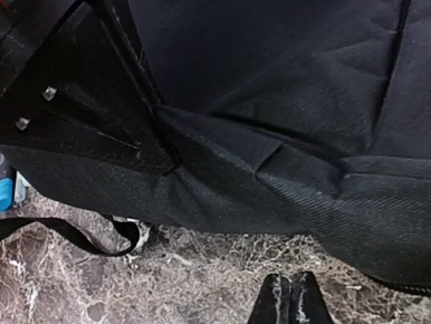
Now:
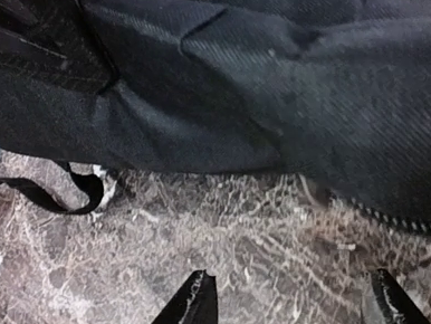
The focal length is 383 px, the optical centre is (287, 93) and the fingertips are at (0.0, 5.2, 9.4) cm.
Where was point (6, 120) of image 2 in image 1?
[67, 182]
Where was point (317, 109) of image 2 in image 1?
[347, 228]
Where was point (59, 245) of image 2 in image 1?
[96, 282]
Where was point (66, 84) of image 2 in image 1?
[137, 168]
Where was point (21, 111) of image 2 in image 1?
[86, 179]
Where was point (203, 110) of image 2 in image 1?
[253, 198]
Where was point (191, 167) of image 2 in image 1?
[234, 230]
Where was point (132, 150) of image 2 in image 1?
[184, 215]
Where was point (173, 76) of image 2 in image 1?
[237, 182]
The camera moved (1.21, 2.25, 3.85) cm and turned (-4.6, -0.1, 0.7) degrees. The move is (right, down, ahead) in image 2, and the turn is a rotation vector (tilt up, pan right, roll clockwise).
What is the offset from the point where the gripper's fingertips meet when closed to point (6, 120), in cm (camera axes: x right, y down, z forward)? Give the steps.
Match in image 1: (67, 182)
Lens distortion: too large to triangulate
Depth: about 13.8 cm
Right of the camera: about -12.5 cm
Down from the camera: about 1.2 cm
From the fingertips = (right, down, depth) - fingertips = (-12.5, 1.2, 13.8) - (0.0, 5.2, 9.4) = (-12.5, -4.0, 4.4) cm
If I closed now, would that point be between the fingertips? no
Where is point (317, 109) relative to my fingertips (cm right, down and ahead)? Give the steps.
Match in image 1: (347, 228)
Lens distortion: too large to triangulate
Depth: about 6.9 cm
Right of the camera = (x - centre x) * depth / focal length = (317 - 287) * 6.9 / 383 = 0.5 cm
Down from the camera = (y - centre y) * depth / focal length = (109 - 93) * 6.9 / 383 = 0.3 cm
From the fingertips = (right, down, depth) - fingertips = (0.5, 0.3, 6.9) - (0.0, 5.2, 9.4) = (0.5, -4.9, -2.5) cm
If I closed now, would that point be between the fingertips? no
